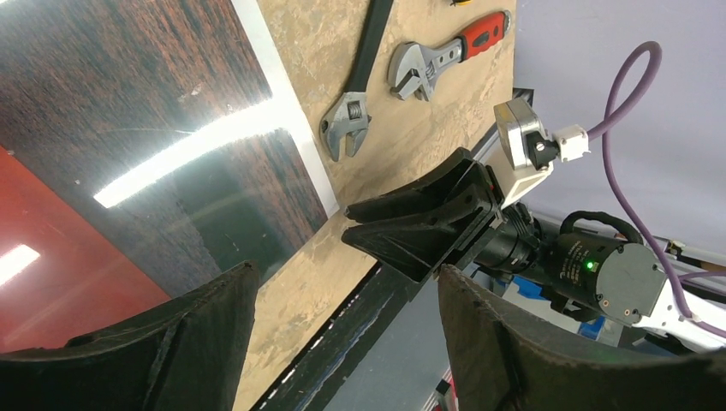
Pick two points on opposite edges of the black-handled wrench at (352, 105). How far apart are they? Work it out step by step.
True size: about 12.5 cm
Edges: (332, 157), (386, 22)
Apparent size = sqrt((386 - 332)^2 + (157 - 22)^2) = 145 px
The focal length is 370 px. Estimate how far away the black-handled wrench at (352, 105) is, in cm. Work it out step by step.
Distance from the camera = focal length * true size / apparent size = 370 * 12.5 / 145 = 31.9 cm
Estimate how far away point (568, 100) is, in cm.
62.1
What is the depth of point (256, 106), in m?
0.252
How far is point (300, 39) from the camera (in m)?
0.262
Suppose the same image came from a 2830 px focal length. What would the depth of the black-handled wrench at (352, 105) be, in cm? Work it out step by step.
Distance from the camera = focal length * true size / apparent size = 2830 * 12.5 / 145 = 244.0 cm
